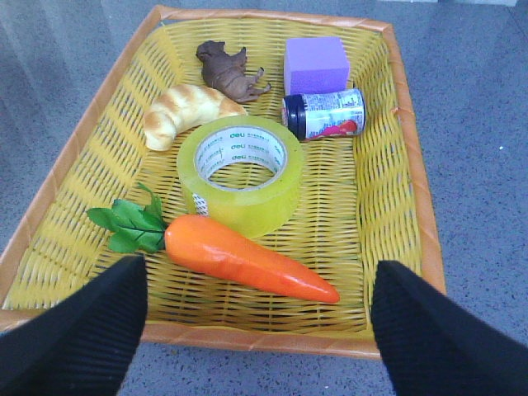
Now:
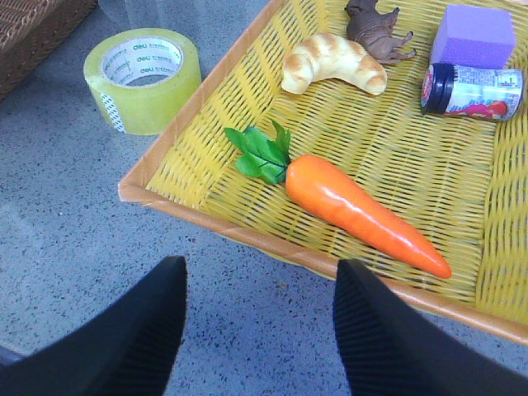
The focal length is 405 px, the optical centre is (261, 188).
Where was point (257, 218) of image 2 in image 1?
hidden
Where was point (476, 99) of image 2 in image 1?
[328, 122]
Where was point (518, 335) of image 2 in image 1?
hidden
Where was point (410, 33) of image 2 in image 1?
[260, 69]
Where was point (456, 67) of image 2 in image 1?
[304, 96]
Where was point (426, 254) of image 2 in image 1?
[312, 286]
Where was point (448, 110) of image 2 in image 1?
[307, 136]
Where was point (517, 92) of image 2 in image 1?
[360, 109]
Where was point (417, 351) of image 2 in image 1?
on the gripper
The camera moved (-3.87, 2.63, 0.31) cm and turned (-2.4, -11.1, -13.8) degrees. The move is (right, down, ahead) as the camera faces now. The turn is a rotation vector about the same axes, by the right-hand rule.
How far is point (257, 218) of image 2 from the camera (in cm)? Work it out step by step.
In image 1: hidden, so can't triangulate
Estimated depth ≈ 32.7 cm
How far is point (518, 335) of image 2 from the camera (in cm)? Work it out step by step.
In image 1: hidden, so can't triangulate
Estimated depth ≈ 21.4 cm
